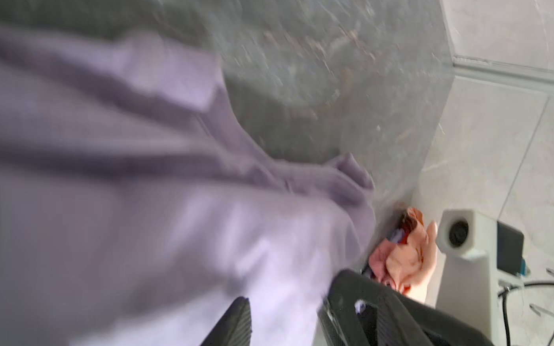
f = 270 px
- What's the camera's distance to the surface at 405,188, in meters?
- About 0.490 m from the camera.
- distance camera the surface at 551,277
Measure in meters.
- Maybe 0.473 m.
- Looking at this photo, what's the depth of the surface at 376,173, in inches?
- 12.6 in, roughly.
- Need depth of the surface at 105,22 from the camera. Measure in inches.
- Approximately 3.4 in.
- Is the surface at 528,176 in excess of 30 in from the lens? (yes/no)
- no
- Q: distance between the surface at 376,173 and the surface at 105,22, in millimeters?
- Best guess: 296 mm.
